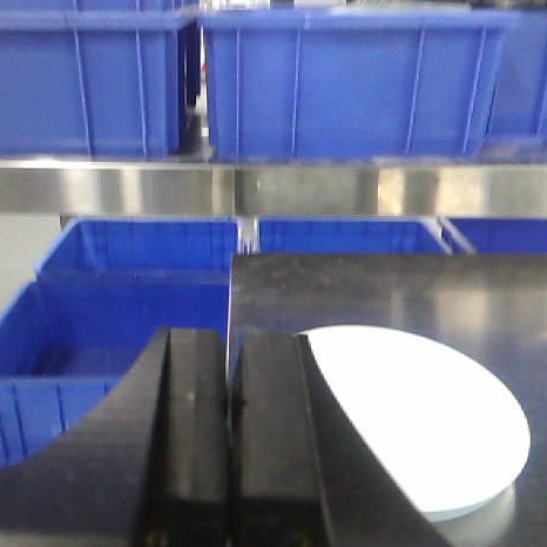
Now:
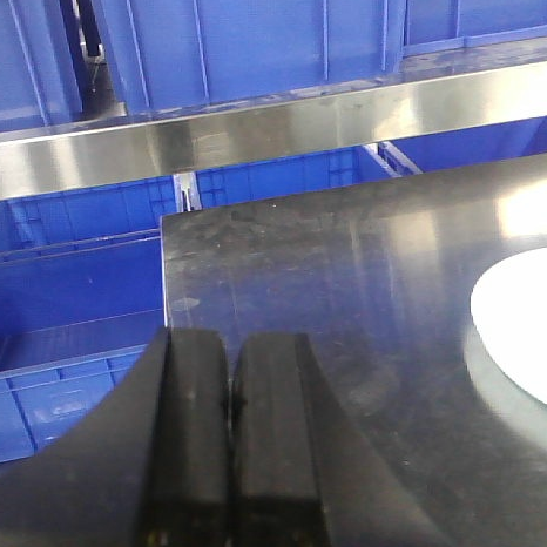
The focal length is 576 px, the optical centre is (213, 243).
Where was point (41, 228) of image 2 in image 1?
[106, 257]
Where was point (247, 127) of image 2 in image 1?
[326, 184]
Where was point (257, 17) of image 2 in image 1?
[351, 88]
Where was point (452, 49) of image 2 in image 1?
[532, 145]
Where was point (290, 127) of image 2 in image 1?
[367, 190]
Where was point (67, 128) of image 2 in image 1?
[162, 161]
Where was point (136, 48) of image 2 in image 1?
[237, 101]
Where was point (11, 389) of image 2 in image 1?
[58, 394]
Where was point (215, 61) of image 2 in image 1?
[305, 122]
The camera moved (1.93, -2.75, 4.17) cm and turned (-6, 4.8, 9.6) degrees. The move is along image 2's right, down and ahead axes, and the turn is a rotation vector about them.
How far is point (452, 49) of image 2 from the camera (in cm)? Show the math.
In image 1: (532, 145)
Lens distortion: small
Without the rotation = (532, 145) rotated by (6, -4.8, -9.6) degrees = (454, 39)
Disparity in y = 39 - 49 = -10 px
Pixels from centre = 39 - 243 = -204 px
Depth = (focal length · move down - pixels from centre · move ahead) / disparity = (576 · (-2.75) - (-204) · 4.17) / (-10) = (-1584 - (-850.68)) / (-10) = -733.32 / (-10) = 73.3 cm
